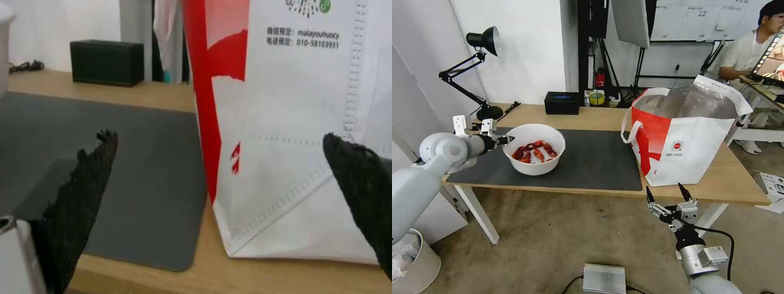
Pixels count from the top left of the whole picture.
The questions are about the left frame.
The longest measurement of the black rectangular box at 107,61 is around nine inches.
